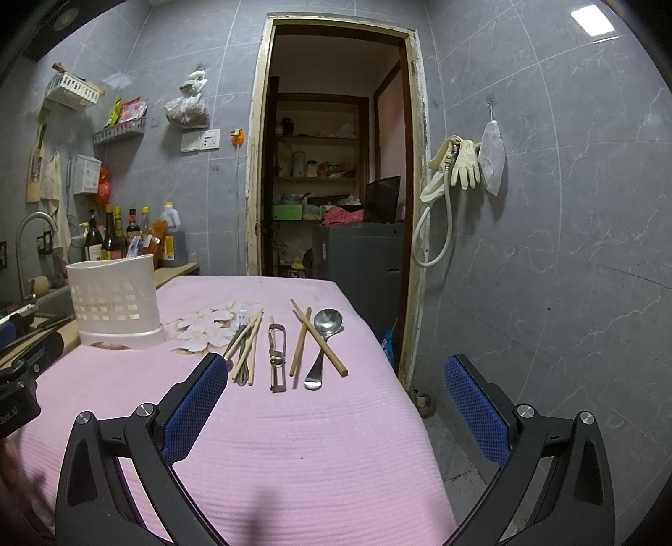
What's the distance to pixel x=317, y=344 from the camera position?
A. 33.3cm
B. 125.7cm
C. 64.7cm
A. 33.3cm
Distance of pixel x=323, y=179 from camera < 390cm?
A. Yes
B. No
A. Yes
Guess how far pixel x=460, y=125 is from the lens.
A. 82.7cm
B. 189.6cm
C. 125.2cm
A. 82.7cm
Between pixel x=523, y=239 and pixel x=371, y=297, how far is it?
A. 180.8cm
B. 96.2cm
B. 96.2cm
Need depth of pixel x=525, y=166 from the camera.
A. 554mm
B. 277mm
A. 554mm
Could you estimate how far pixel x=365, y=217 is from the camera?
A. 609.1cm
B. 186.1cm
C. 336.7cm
B. 186.1cm
